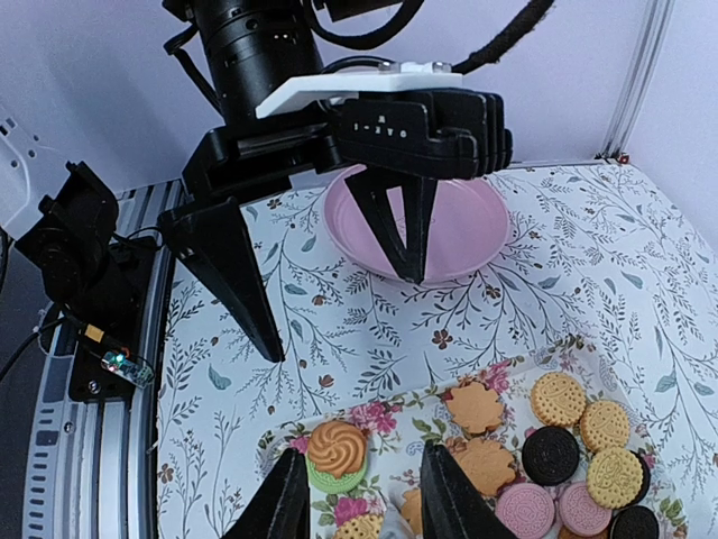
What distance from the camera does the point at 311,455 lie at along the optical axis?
23.5cm

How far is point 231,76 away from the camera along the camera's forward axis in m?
0.15

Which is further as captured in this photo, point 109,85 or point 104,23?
point 109,85

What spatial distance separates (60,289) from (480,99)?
31.8cm

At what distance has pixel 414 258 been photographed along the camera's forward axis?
0.21 metres

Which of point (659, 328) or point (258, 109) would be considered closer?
point (258, 109)

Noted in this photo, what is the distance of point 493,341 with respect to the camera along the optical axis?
1.039 feet

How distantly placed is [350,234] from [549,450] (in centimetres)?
27.9

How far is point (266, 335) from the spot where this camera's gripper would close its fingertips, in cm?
8.2

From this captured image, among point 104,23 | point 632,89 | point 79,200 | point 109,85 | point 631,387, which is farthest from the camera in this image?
point 632,89

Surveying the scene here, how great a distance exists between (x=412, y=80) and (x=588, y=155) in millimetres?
651

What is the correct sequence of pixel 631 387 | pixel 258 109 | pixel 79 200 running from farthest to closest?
1. pixel 631 387
2. pixel 79 200
3. pixel 258 109

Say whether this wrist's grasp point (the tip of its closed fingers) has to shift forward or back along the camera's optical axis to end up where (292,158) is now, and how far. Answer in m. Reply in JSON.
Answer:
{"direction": "forward", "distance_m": 0.078}

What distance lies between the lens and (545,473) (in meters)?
0.22

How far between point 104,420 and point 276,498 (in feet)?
0.95

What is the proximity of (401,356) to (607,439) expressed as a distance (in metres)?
0.19

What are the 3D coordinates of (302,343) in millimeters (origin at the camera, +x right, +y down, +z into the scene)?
(-49, 65, 319)

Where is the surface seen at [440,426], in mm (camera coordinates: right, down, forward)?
(60, 119, 265)

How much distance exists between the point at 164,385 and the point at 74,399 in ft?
0.31

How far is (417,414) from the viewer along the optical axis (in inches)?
10.71

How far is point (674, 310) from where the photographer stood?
0.33 meters

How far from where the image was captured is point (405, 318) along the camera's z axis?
335 mm

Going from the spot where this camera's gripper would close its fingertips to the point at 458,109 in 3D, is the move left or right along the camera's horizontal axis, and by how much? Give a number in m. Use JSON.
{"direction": "right", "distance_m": 0.026}

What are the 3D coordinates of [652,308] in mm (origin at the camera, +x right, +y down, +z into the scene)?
(319, 45, 332)

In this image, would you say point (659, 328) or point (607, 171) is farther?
point (607, 171)

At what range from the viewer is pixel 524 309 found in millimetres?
339

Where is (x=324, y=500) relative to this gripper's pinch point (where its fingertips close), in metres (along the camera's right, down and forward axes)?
(-0.026, 0.108, 0.136)
